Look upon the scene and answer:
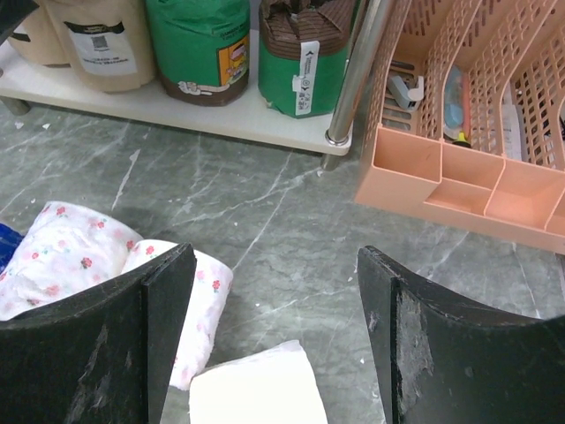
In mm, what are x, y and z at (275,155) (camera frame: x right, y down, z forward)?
(-19, -78, 507)

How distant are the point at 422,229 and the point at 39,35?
54.3 centimetres

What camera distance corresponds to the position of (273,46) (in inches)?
14.60

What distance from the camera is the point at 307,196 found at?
480mm

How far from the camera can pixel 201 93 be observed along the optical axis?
0.43 m

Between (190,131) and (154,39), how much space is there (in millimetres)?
146

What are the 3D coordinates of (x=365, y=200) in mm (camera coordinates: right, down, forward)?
(103, -13, 470)

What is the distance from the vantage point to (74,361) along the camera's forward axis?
0.205 feet

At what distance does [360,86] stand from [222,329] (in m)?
0.31

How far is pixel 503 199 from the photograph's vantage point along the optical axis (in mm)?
478

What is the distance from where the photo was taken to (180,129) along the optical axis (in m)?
0.51

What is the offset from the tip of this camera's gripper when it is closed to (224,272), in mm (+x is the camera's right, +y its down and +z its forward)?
(-61, 45, 193)

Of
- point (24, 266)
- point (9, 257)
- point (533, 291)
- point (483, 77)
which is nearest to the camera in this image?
point (24, 266)

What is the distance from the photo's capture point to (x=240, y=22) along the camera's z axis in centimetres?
37.1

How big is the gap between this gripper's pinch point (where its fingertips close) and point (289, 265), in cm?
28.8

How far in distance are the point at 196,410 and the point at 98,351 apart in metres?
0.23

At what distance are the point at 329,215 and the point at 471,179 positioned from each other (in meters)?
0.19

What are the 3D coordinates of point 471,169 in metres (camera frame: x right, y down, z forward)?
(0.237, -0.052, 0.447)

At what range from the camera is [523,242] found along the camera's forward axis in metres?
0.47

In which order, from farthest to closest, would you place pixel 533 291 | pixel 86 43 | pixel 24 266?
pixel 533 291, pixel 86 43, pixel 24 266

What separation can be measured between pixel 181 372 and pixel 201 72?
0.32 meters

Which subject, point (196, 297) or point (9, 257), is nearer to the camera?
point (196, 297)

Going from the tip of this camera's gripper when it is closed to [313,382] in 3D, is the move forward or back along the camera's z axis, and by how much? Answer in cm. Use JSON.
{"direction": "forward", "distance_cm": 12.5}

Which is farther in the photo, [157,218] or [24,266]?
[157,218]

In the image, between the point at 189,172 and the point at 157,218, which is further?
the point at 189,172

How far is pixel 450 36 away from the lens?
0.50 metres

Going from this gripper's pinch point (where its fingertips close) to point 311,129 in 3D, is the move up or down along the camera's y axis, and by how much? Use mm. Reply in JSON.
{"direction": "up", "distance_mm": 121}
